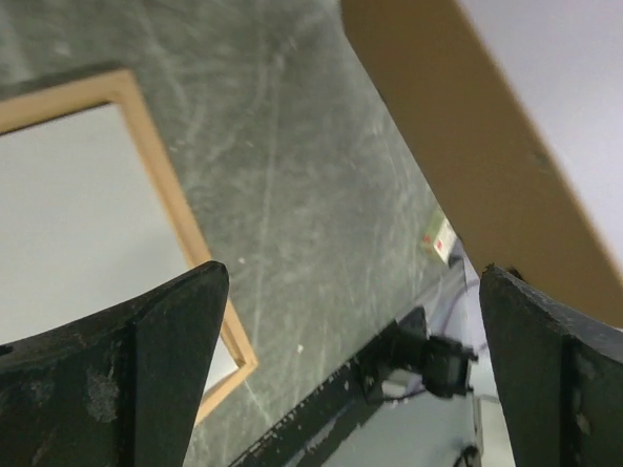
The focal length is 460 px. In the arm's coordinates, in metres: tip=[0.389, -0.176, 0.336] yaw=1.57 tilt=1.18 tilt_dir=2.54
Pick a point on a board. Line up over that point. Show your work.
Board: pixel (472, 142)
Going straight down, the gripper lands at: (15, 231)
Offset right in the image: about 0.202 m
Offset up in the image: about 0.071 m
Image right, in the arm's axes = (cos(yaw), sin(yaw)) = (cos(1.57), sin(1.57)) = (0.001, 1.000)
Image up, in the arm's axes = (-sin(yaw), cos(yaw)) = (-1.000, 0.001)
Move = offset right * image right + offset up * image up = 0.202 * (0.001, 1.000) + 0.071 * (-1.000, 0.001) = (-0.071, 0.202) m
Goal = tip + move = (0.389, -0.176) + (-0.071, 0.202) = (0.318, 0.026) m
Length of the move = sqrt((-0.071)^2 + 0.202^2) = 0.214 m
Lined up before the move (within 0.02 m)? 0.214 >= 0.02, so no
